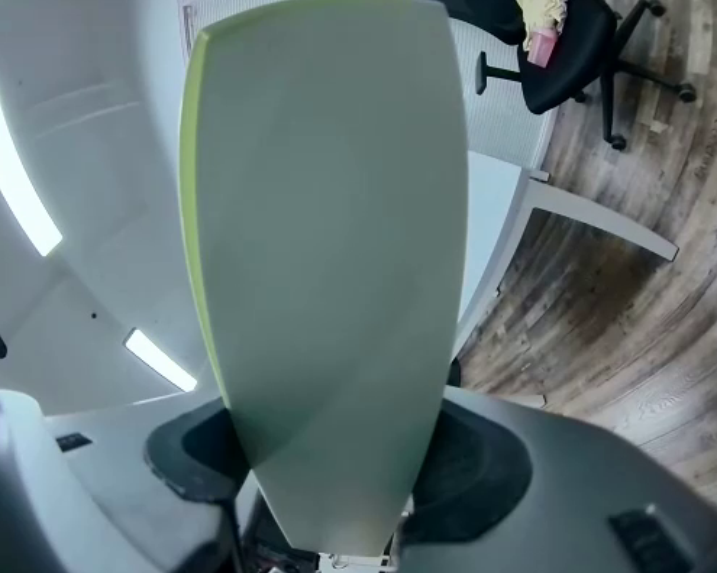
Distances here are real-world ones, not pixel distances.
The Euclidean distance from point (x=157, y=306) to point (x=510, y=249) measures 2.88 metres.
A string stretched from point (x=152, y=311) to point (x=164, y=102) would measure 2.06 metres.
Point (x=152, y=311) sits 1.79 metres from the camera.
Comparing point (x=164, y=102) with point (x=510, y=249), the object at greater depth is point (x=164, y=102).
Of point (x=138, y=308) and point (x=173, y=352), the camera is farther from point (x=173, y=352).
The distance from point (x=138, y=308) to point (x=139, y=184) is 1.30 metres.
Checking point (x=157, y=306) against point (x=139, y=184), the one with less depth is point (x=139, y=184).
